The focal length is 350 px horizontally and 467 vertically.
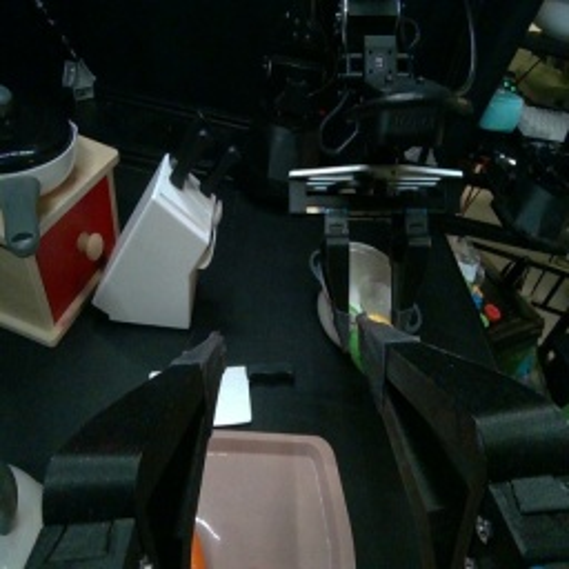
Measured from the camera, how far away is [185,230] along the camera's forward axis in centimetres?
34.3

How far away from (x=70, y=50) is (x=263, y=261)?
20.38 inches

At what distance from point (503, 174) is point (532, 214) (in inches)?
3.72

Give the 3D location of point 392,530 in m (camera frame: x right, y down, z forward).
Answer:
(0.101, 0.172, 0.326)

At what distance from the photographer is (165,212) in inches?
13.16

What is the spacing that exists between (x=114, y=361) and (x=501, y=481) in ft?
1.241

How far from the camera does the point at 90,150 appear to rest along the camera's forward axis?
400 mm

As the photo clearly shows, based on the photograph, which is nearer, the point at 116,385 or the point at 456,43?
the point at 116,385

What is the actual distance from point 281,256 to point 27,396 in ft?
1.065

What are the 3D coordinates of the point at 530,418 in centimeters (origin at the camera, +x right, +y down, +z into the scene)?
(5.2, 2.1, 7.3)

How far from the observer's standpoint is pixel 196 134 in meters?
0.337

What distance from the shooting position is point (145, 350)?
0.386 m

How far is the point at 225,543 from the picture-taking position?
29.3 centimetres

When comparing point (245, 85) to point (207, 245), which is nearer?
point (207, 245)

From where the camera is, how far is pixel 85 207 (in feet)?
1.238

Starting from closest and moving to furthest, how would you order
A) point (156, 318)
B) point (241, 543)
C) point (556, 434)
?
point (556, 434)
point (241, 543)
point (156, 318)

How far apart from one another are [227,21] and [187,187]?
1.341 feet

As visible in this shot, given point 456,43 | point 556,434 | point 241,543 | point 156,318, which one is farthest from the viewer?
point 456,43

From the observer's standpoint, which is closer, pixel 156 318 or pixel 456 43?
pixel 156 318

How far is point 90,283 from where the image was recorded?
1.343 ft

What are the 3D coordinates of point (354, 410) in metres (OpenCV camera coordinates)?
(0.078, 0.104, 0.392)

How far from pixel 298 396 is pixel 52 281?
274 mm

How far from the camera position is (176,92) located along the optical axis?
72.4 centimetres
